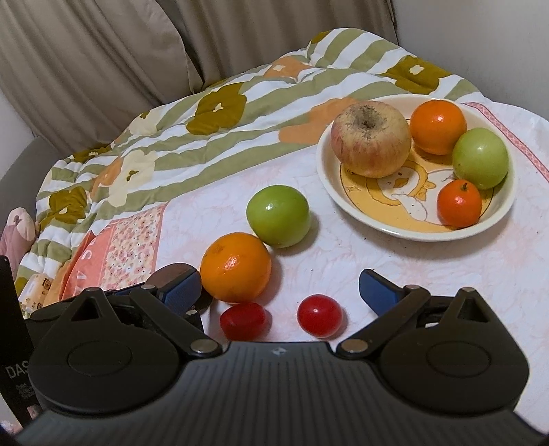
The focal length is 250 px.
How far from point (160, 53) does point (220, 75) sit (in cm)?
34.3

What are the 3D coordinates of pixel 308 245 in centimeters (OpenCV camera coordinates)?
(2.7, 3.0, 21.8)

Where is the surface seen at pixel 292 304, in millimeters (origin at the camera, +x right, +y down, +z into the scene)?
(11, 72, 190)

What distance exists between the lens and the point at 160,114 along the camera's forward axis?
1040 mm

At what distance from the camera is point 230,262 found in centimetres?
18.1

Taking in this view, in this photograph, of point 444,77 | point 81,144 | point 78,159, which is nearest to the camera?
point 444,77

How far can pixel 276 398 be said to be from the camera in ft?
0.134

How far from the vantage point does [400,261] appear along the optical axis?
180 mm

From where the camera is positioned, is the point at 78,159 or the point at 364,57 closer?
the point at 364,57

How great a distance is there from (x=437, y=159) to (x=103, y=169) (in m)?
1.258

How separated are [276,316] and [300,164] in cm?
17.0

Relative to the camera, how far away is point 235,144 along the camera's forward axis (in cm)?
69.1

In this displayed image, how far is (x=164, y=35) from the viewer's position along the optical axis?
803 millimetres

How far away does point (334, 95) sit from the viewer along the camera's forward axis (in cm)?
67.2

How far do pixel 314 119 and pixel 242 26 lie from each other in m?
0.759

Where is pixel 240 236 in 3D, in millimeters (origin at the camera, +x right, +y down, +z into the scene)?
(-28, 19, 196)

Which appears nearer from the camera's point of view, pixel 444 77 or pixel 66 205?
pixel 444 77

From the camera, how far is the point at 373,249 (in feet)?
0.638

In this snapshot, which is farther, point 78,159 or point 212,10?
point 78,159

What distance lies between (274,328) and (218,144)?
0.647 meters

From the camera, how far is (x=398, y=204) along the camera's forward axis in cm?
20.5

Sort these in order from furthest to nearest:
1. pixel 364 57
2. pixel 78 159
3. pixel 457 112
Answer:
pixel 78 159, pixel 364 57, pixel 457 112

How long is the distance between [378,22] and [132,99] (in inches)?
52.60
